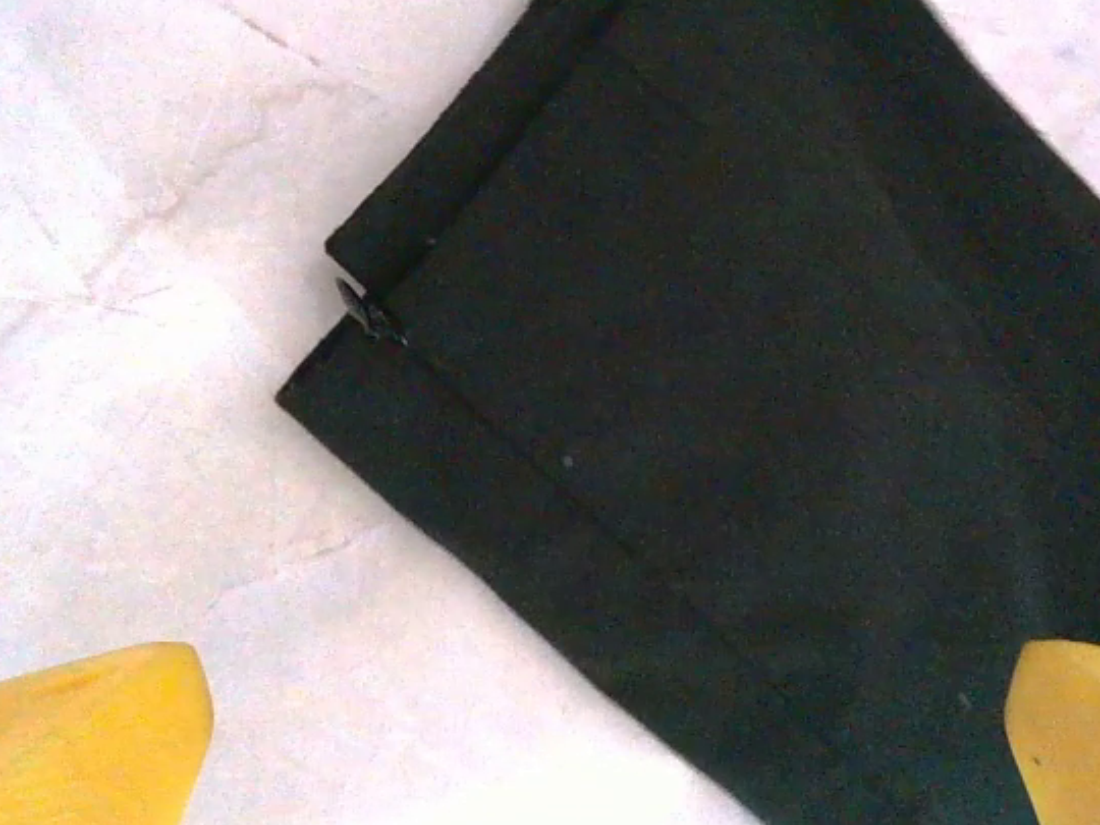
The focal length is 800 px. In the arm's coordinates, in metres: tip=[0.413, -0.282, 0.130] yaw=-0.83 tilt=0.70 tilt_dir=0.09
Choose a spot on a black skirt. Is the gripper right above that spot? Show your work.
Black skirt: pixel (746, 345)
Where the gripper would land: (402, 572)
Gap right in the picture ≈ 0.092 m
Gap up in the picture ≈ 0.056 m
Picture right, in the arm's axes = (cos(yaw), sin(yaw)) = (cos(-0.83), sin(-0.83)) = (0.675, -0.738)
Picture up, in the arm's axes = (-sin(yaw), cos(yaw)) = (0.738, 0.675)
Move = gap right × picture right + gap up × picture up = 0.092 × (0.675, -0.738) + 0.056 × (0.738, 0.675) = (0.103, -0.030) m
Target = tip + move = (0.413, -0.282) + (0.103, -0.030) = (0.516, -0.312) m
Length of the move = √(0.103² + (-0.030)²) = 0.107 m
Lined up (within 0.02 m)? 0.107 ≥ 0.02, so no
